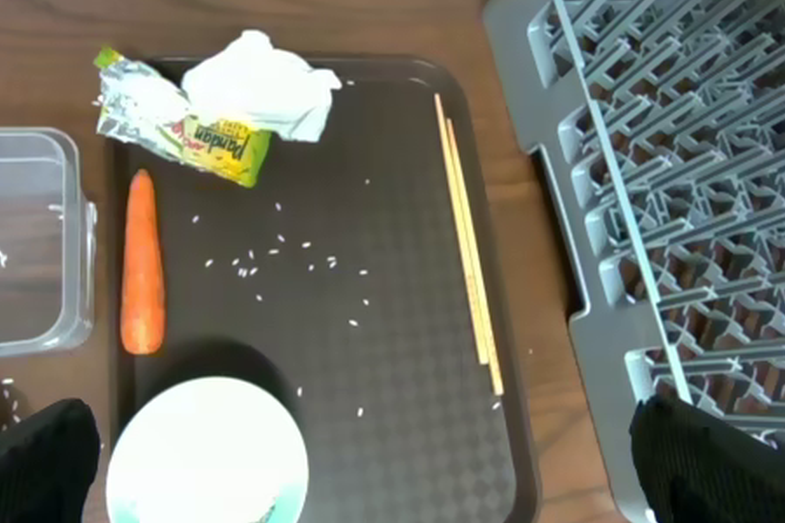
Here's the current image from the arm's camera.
Question: If a wipe transition reveals the image starting from the left edge, is the gripper revealed before or after the carrot? Answer in JSON.
Answer: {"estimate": "after"}

Question: If the gripper is at the image centre, which way, right or left, must it move in the image to get away from the white tissue? Answer in JSON.
Answer: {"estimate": "right"}

Question: To come at the white tissue from its side facing away from the gripper, should you approach it from its right or left, in the camera's view? Answer in JSON.
Answer: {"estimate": "left"}

Question: To get the carrot out of the picture by the longest sideways route, do I slide it right or left? Answer in JSON.
Answer: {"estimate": "right"}

